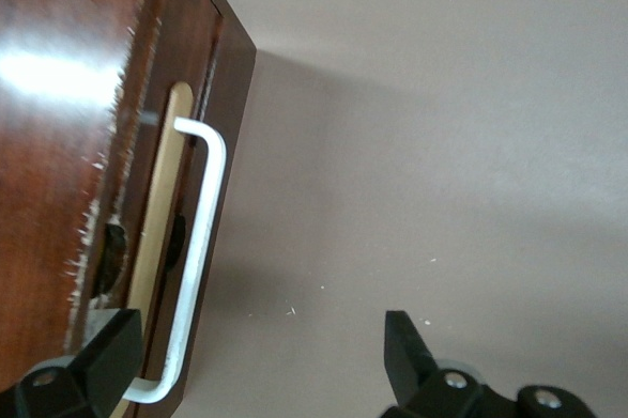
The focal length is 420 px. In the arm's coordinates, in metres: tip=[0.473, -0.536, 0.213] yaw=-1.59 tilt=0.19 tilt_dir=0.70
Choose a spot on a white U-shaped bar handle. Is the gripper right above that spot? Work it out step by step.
White U-shaped bar handle: pixel (143, 390)
Spot straight below the gripper: (308, 254)
Gap right in the picture ≈ -0.082 m
Gap up in the picture ≈ -0.055 m
Picture right, in the arm's axes = (cos(yaw), sin(yaw)) = (cos(-1.59), sin(-1.59)) = (-0.019, -1.000)
Picture up, in the arm's axes = (-sin(yaw), cos(yaw)) = (1.000, -0.019)
Move = gap right × picture right + gap up × picture up = -0.082 × (-0.019, -1.000) + (-0.055) × (1.000, -0.019) = (-0.053, 0.083) m
New position = tip + move = (0.473, -0.536) + (-0.053, 0.083) = (0.420, -0.453) m
Length of the move = √((-0.053)² + 0.083²) = 0.098 m
Lined up (within 0.02 m)? 0.098 ≥ 0.02, so no
